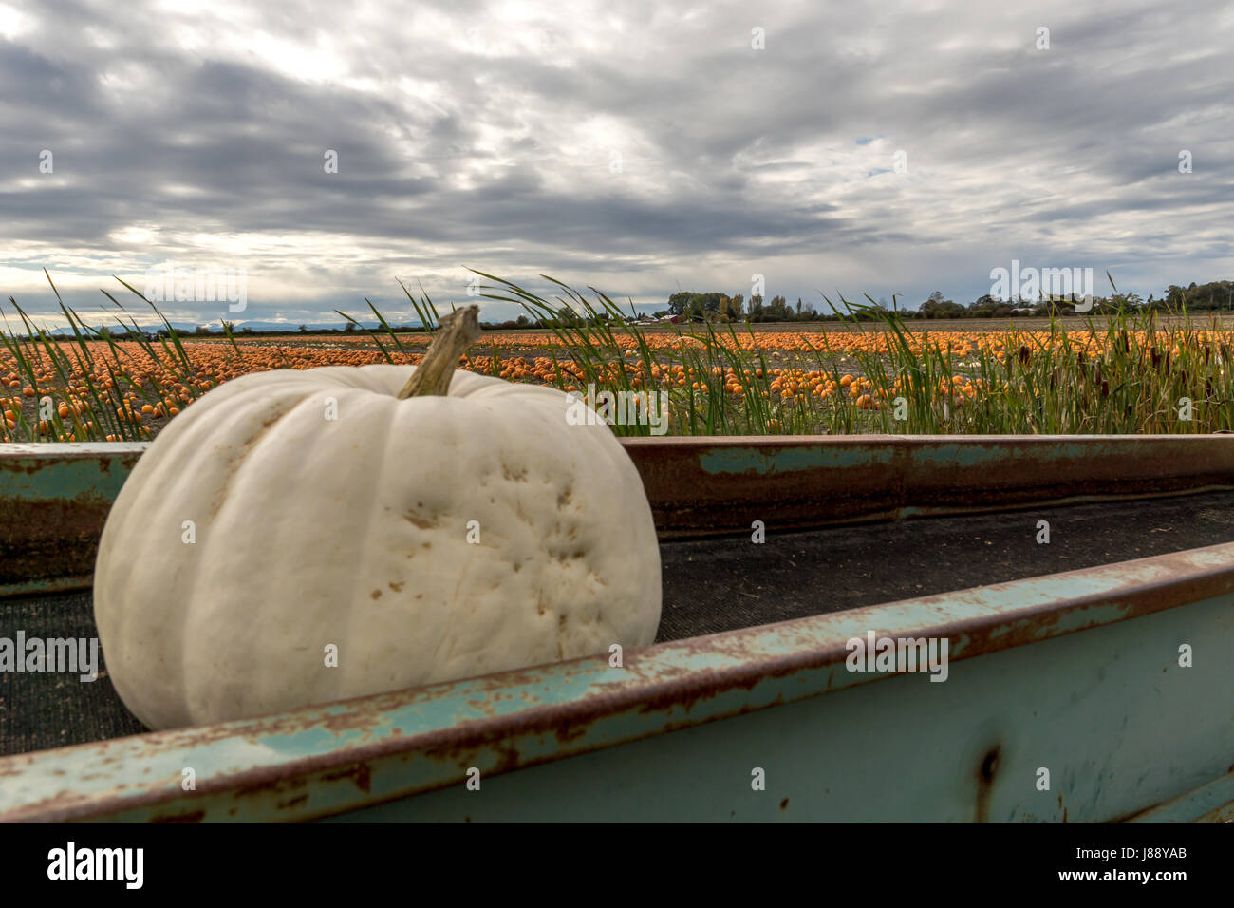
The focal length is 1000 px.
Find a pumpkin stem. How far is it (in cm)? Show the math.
Pixel: (444, 353)
Edge pixels: (405, 399), (476, 305)
Size in pixels = √((476 - 405)² + (399 - 305)²) = 118 px
Physical size ≈ 8.0 cm
Distance = focal length × physical size / size in pixels = 1000 × 8.0 / 118 = 67.8 cm
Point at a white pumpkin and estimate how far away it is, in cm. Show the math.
Pixel: (365, 542)
Edge pixels: (94, 587), (646, 508)
Size in pixels = √((646 - 94)² + (587 - 508)²) = 558 px
Physical size ≈ 31.7 cm
Distance = focal length × physical size / size in pixels = 1000 × 31.7 / 558 = 56.8 cm
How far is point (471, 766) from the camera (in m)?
0.447
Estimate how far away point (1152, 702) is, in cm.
74.5
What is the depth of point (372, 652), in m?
0.534
